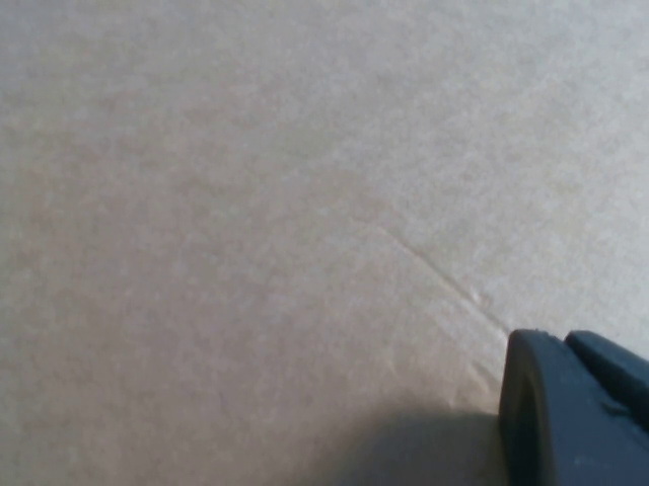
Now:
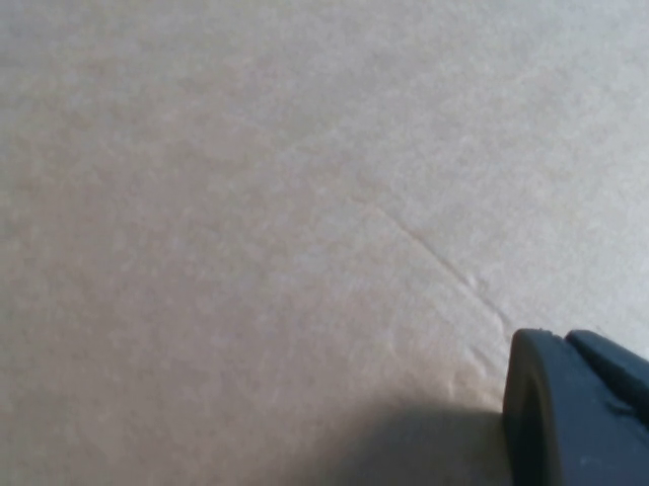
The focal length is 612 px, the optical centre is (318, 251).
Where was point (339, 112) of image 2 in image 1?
[341, 135]
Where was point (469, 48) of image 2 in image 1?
[474, 65]
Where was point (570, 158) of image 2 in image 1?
[579, 170]
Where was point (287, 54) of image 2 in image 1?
[291, 80]
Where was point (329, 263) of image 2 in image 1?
[329, 283]
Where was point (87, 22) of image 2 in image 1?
[99, 60]
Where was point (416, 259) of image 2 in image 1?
[418, 276]
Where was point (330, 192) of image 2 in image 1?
[331, 213]
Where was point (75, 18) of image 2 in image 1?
[87, 57]
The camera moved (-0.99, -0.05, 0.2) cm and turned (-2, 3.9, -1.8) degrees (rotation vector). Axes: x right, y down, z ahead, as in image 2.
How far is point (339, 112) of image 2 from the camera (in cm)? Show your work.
Match in image 1: (341, 135)
Lens distortion: small
With the camera's turn undone = (341, 135) rotated by (2, -3.9, 1.8) degrees = (303, 113)
Shift in x = 303 - 339 = -36 px
Pixels from centre = 303 - 318 = -15 px
Depth = (focal length · move right - pixels from centre · move ahead) / shift = (612 · (-0.99) - (-15) · 0.2) / (-36) = (-605.88 - (-3)) / (-36) = -602.88 / (-36) = 16.7 cm
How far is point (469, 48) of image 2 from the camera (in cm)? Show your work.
Match in image 1: (474, 65)
Lens distortion: small
With the camera's turn undone = (474, 65) rotated by (2, -3.9, 1.8) degrees = (438, 49)
Shift in x = 438 - 469 = -31 px
Pixels from centre = 438 - 318 = 120 px
Depth = (focal length · move right - pixels from centre · move ahead) / shift = (612 · (-0.99) - 120 · 0.2) / (-31) = (-605.88 - 24) / (-31) = -629.88 / (-31) = 20.3 cm
